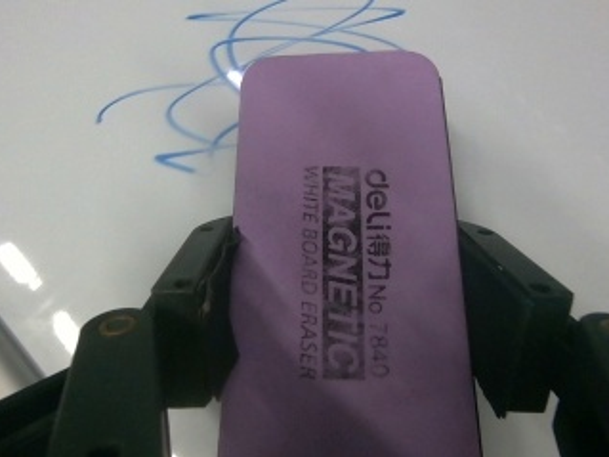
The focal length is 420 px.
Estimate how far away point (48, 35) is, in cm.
14.5
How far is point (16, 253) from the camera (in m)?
0.123
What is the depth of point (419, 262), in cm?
8.0
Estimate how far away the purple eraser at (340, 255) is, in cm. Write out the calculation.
Actual size ~ 4.3 cm
Endpoints: (237, 255), (457, 255)
Apparent size = 457 - 237 = 220 px
Distance from the camera = focal length * actual size / apparent size = 420 * 4.3 / 220 = 8.2 cm
